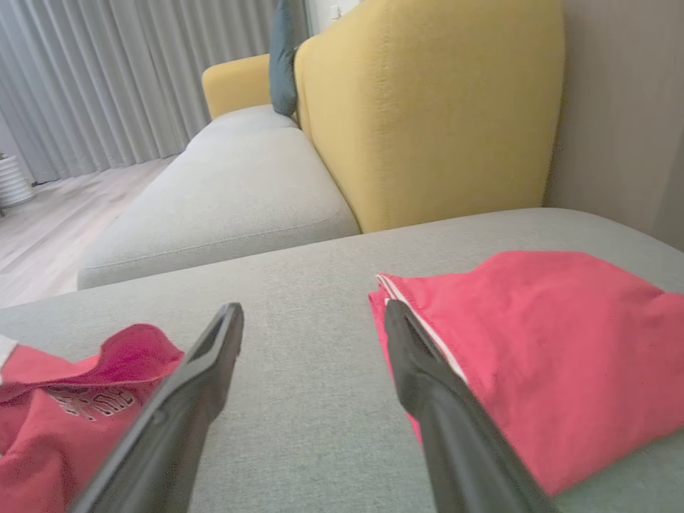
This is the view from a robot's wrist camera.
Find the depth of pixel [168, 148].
3.50m

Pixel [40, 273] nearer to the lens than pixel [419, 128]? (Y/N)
N

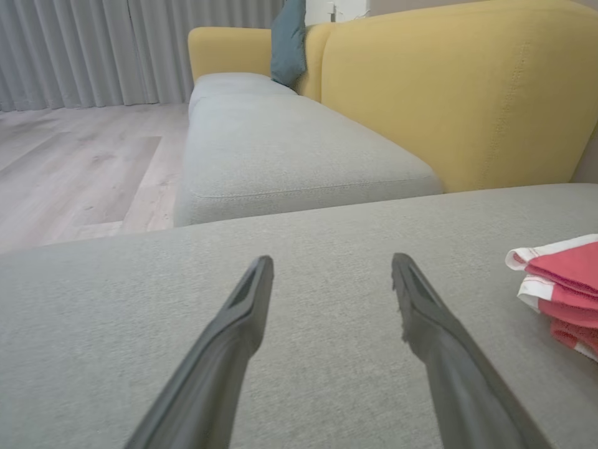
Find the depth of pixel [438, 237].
0.32m

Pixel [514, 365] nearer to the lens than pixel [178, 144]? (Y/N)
Y

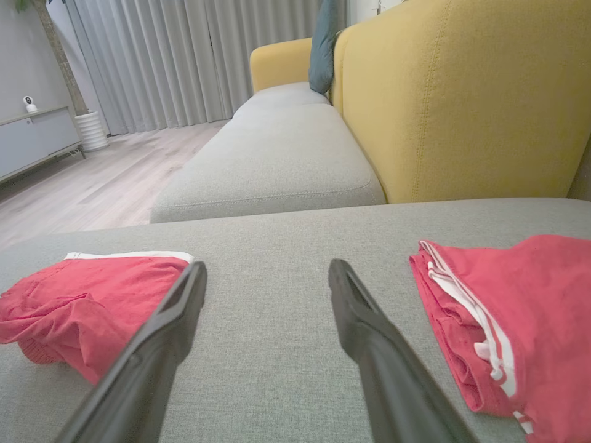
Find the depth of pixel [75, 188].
2.00m

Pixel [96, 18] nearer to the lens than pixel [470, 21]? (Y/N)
N

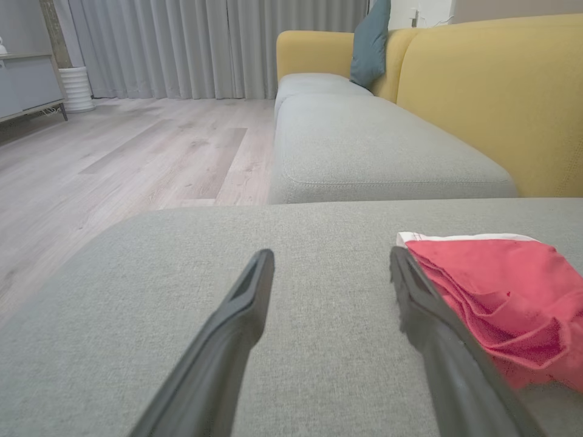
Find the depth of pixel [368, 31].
1.71m

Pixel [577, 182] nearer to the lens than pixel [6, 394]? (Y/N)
N

